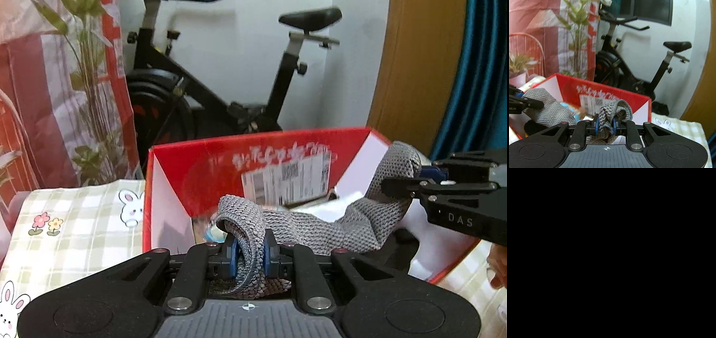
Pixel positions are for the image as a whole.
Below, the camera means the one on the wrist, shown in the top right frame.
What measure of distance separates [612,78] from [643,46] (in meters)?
0.503

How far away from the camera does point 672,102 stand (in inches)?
43.29

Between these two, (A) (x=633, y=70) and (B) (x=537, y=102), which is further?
(A) (x=633, y=70)

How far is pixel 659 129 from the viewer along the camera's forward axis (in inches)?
2.97

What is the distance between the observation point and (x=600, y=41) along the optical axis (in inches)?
41.21

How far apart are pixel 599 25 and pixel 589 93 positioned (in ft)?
3.380

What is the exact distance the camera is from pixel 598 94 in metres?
0.290

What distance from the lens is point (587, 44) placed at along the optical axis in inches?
33.55

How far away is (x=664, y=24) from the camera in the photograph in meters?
0.889

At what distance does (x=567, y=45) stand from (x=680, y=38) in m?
1.063

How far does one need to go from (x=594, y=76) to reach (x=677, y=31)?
1.058 metres

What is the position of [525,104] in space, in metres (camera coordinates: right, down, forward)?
(-0.143, 0.031, 0.124)

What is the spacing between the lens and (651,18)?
3.375 feet

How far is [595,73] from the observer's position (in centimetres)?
115.5

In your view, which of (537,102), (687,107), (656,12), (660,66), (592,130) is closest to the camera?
(592,130)

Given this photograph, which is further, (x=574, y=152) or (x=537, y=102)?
(x=537, y=102)

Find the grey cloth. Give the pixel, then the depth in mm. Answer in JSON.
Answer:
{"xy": [552, 112], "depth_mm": 180}

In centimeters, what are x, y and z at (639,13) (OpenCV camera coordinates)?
(34.8, -90.0, 108.0)
